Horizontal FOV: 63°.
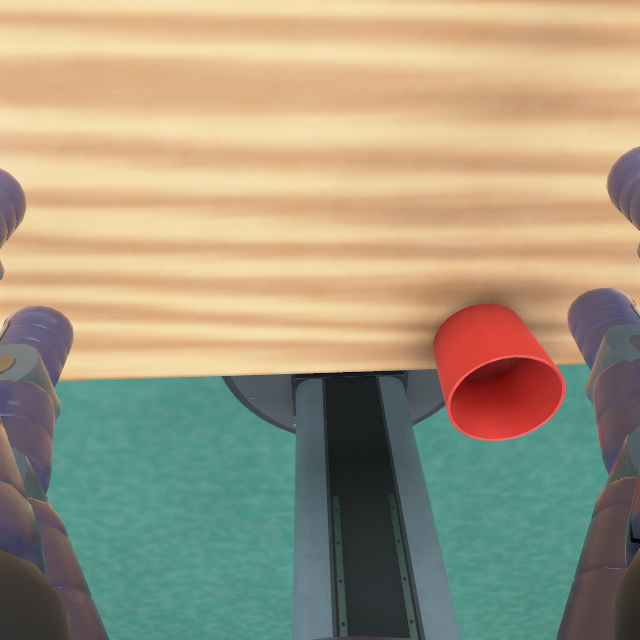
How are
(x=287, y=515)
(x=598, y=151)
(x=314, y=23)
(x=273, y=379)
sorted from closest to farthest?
1. (x=314, y=23)
2. (x=598, y=151)
3. (x=273, y=379)
4. (x=287, y=515)

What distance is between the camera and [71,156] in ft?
1.161

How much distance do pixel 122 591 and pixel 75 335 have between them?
2.101m

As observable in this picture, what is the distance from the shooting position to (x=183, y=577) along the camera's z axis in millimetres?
2078

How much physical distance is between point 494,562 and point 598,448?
0.694m

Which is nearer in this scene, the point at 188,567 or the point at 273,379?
the point at 273,379

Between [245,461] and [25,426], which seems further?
[245,461]

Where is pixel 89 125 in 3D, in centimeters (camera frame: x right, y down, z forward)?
(-15.2, -12.8, 34.3)

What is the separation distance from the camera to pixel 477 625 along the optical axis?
2364mm

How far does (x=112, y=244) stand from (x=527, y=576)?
2303 millimetres

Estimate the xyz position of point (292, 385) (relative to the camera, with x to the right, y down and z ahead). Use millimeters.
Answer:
(-61, 146, 1157)

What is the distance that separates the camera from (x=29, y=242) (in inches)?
15.33

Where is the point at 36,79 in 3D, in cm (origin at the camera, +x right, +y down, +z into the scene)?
(-17.8, -15.1, 32.6)

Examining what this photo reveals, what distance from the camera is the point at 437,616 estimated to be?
2.354 ft

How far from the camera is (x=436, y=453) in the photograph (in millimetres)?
1696

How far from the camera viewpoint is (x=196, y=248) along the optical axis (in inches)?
15.57

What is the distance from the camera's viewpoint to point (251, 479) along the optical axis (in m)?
1.747

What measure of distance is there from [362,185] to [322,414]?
73.0 cm

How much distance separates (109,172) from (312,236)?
149 mm

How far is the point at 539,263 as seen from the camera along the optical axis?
410 mm

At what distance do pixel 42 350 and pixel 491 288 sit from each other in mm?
354

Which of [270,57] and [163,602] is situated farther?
[163,602]

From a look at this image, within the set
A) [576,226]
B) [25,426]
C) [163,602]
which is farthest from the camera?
[163,602]
